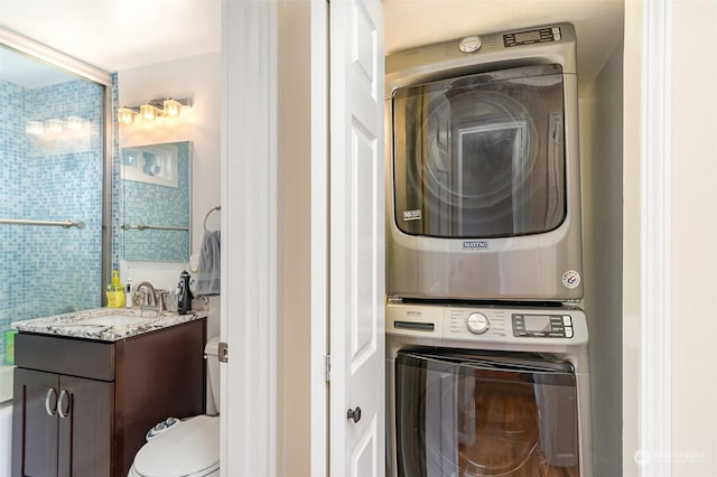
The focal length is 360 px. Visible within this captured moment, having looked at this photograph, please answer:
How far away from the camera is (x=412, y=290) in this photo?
1301mm

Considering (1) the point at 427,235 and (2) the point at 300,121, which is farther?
(1) the point at 427,235

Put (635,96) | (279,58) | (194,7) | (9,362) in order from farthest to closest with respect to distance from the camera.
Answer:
(9,362), (194,7), (279,58), (635,96)

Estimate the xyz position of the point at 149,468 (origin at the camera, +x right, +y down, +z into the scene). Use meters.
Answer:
(-0.78, 0.86, 1.34)

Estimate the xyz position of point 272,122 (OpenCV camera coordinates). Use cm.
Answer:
(-24, -33, 102)

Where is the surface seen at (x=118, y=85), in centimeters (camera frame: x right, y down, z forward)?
(-164, -104, 246)

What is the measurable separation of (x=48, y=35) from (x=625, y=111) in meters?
2.90

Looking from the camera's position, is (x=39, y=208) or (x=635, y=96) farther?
(x=39, y=208)

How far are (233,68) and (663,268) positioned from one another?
3.74ft

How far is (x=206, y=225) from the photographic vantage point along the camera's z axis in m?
2.16

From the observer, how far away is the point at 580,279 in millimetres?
1160

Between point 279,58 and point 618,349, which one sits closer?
point 279,58

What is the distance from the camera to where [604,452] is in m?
1.32

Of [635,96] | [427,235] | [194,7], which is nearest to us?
[635,96]

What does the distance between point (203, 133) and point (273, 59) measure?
1367mm

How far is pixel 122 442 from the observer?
1.65m

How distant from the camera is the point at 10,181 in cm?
228

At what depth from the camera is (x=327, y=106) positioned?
2.62ft

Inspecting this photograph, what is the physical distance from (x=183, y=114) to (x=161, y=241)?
2.64ft

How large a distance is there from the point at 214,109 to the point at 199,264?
95 centimetres

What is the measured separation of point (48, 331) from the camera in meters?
1.73

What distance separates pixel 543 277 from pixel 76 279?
9.13 feet

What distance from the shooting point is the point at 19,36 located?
2.12 m
